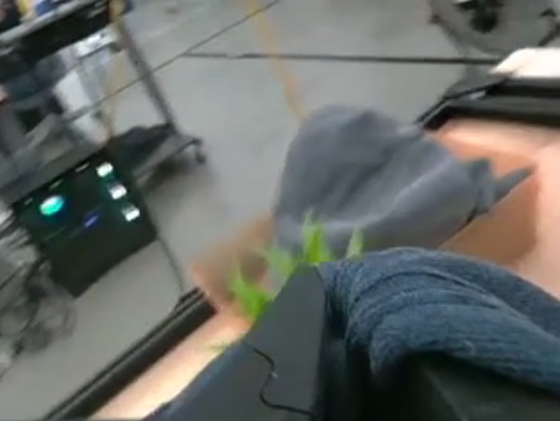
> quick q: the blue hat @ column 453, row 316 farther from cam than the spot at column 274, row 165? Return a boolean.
false
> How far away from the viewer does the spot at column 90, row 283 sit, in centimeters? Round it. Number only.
245
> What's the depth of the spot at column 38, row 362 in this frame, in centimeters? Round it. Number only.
210
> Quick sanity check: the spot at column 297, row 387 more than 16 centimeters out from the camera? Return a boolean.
false
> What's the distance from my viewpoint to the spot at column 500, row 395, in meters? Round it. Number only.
0.06
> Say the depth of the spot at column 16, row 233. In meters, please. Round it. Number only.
2.36
